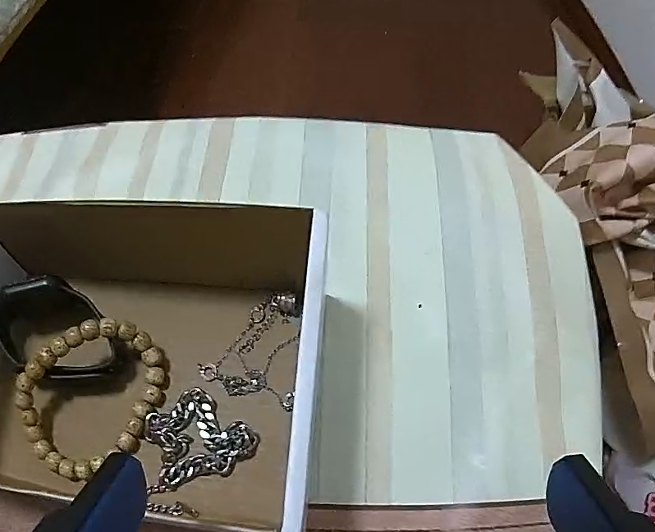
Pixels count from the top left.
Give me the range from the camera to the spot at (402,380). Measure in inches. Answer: 9.1 inches
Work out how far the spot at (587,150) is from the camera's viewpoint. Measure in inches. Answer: 22.9 inches
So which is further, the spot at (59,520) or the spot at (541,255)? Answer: the spot at (541,255)
